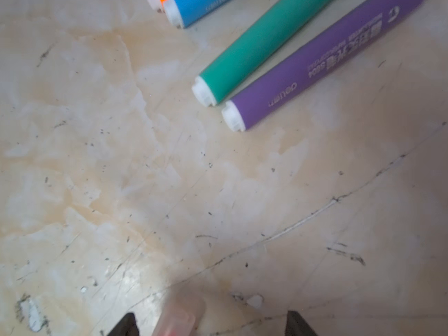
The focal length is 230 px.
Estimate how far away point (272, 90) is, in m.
0.105
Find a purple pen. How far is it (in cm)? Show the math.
Location: (385, 9)
Endpoints: (312, 39), (334, 69)
Size in pixels = √((334 − 312)² + (69 − 39)²) = 37 px
Real size ≈ 1.7 cm
Distance from the camera = focal length × real size / size in pixels = 230 × 1.7 / 37 = 10.6 cm
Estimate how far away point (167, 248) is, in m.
0.116
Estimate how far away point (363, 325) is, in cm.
9.7
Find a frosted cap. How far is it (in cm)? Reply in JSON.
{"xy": [201, 90], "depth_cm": 11.2}
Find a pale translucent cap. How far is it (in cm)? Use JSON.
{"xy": [171, 9], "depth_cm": 12.2}
